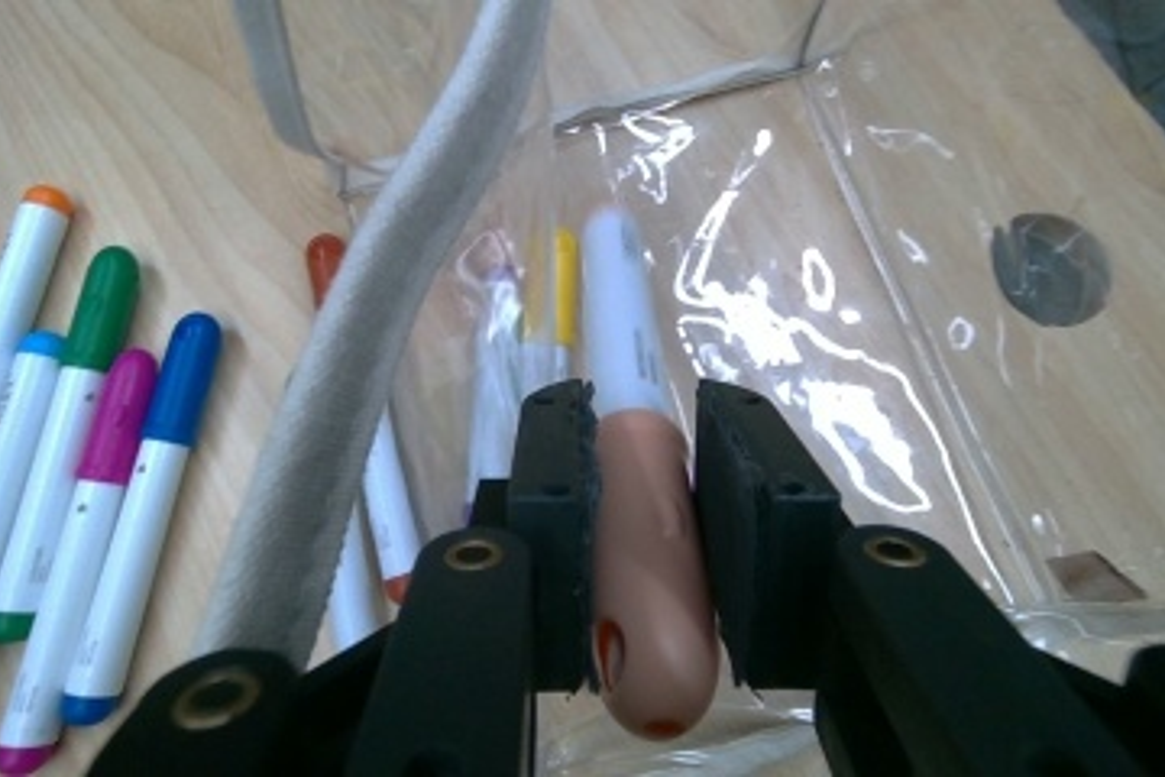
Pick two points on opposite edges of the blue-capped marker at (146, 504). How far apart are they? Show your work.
Real span ≈ 13.4 cm
Opposite edges: (83, 725), (201, 314)
Apparent span = √((201 − 83)² + (725 − 314)²) = 428 px
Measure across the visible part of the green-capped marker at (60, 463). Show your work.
Real span ≈ 13.2 cm
Opposite edges: (9, 640), (121, 252)
Apparent span = √((121 − 9)² + (640 − 252)²) = 404 px
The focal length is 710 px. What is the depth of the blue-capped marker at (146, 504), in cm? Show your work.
Distance = focal length × real span / apparent span = 710 × 13.4 / 428 = 22.2 cm
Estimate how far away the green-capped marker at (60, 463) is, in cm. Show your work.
Distance = focal length × real span / apparent span = 710 × 13.2 / 404 = 23.2 cm
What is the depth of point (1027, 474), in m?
0.26
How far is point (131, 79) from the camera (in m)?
0.28
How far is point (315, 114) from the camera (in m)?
0.28
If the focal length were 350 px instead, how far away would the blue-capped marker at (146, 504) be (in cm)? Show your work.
Distance = focal length × real span / apparent span = 350 × 13.4 / 428 = 11.0 cm
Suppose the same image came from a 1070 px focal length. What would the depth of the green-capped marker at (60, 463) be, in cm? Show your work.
Distance = focal length × real span / apparent span = 1070 × 13.2 / 404 = 35.0 cm
